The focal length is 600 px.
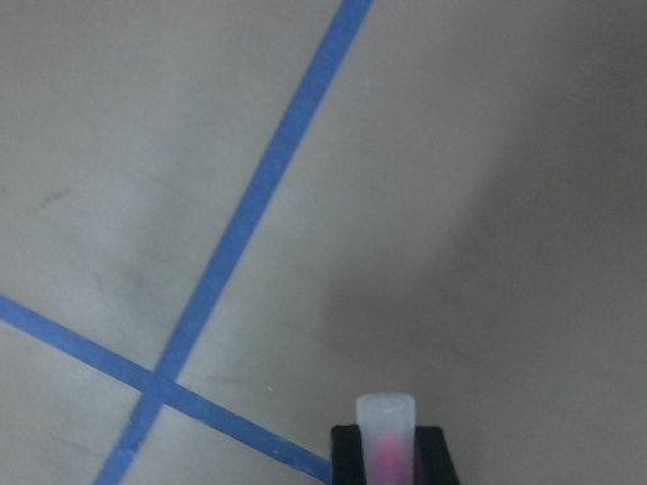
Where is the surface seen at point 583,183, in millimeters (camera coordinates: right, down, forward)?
(97, -22, 220)

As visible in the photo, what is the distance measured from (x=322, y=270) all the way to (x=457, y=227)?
0.05 metres

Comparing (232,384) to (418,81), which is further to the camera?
(232,384)

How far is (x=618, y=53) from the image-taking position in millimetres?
211

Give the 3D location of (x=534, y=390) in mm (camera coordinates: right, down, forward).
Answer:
(84, 59, 236)

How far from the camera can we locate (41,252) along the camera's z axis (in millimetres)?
237

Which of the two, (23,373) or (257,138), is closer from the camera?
(257,138)

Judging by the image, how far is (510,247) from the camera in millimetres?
226

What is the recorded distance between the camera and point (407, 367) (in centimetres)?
23.7

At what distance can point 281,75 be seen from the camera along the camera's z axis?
219 mm

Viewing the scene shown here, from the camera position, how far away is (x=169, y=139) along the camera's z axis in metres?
0.23

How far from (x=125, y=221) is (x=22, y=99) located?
2.30 inches

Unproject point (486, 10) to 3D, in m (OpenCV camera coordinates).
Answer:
(0.058, -0.082, 0.211)

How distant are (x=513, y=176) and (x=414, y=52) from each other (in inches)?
2.31

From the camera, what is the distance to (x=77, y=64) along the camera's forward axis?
223mm

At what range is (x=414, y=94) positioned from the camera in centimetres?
21.8

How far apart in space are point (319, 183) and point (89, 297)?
10.2 cm

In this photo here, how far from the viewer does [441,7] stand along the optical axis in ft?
0.70

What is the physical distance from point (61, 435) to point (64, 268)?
0.07 m

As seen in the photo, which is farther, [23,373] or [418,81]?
[23,373]

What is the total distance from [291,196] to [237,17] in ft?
0.22
